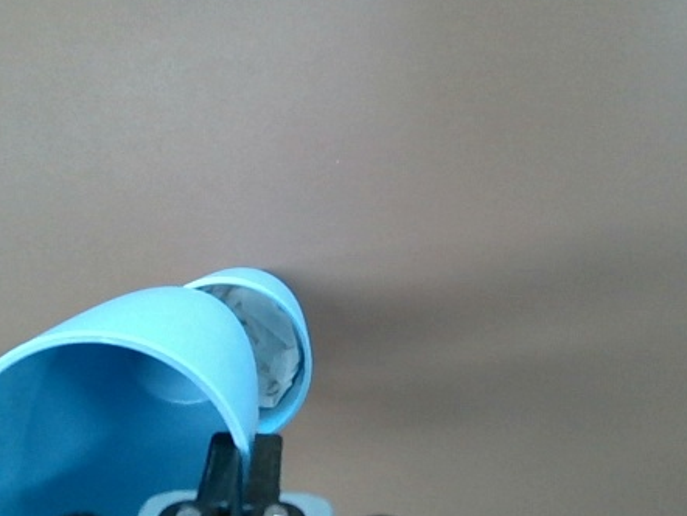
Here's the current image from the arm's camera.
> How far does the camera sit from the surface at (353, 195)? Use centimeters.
36.3 cm or so.
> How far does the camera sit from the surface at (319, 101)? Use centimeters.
35.5 cm or so.
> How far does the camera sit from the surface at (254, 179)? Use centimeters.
35.9 cm or so.
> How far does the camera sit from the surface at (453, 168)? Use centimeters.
36.4 cm or so.
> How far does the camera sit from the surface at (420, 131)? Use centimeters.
36.0 cm or so.
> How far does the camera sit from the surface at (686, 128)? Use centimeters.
36.7 cm or so.
